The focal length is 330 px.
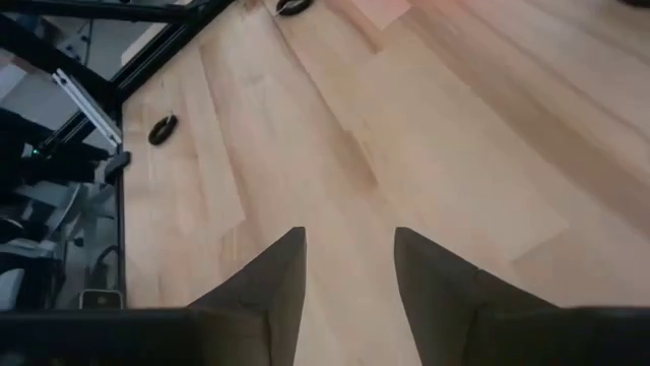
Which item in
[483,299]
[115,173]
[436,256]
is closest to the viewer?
[483,299]

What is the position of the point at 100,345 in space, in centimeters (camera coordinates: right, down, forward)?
(-2.4, 1.7, 3.6)

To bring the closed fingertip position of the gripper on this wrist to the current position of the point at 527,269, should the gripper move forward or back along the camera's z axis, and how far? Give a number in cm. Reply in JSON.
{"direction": "forward", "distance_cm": 10.3}

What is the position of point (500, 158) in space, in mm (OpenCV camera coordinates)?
(135, -21, 248)

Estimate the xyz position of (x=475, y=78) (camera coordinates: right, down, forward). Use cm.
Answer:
(13.3, -9.2, 28.3)

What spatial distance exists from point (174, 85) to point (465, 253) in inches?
20.52

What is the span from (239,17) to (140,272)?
410mm

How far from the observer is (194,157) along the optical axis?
0.443 metres

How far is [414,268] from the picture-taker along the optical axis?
88 millimetres

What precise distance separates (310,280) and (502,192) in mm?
168

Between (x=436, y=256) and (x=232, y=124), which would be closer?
(x=436, y=256)

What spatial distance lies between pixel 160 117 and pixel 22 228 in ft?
4.841

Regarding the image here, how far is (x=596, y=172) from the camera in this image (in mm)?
214

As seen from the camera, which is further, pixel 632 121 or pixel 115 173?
pixel 115 173

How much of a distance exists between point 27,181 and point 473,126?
1.915 m

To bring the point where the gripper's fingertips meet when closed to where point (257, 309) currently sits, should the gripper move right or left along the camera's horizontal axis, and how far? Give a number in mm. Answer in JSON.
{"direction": "left", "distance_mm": 22}

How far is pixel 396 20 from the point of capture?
35.7cm

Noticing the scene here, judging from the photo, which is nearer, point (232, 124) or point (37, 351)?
point (37, 351)

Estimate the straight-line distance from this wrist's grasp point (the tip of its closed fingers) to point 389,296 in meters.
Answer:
0.160

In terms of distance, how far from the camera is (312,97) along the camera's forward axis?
37.6 cm

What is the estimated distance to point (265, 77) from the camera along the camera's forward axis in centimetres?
43.3

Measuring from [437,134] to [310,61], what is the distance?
0.644 ft

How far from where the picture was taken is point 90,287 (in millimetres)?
373

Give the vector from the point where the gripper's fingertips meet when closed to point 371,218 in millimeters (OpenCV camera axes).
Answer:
(32, 9, 172)

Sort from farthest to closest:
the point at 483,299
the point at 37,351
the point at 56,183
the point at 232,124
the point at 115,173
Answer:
1. the point at 56,183
2. the point at 115,173
3. the point at 232,124
4. the point at 483,299
5. the point at 37,351

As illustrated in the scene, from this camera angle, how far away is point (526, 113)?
0.824 feet

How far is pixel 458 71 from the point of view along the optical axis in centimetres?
29.4
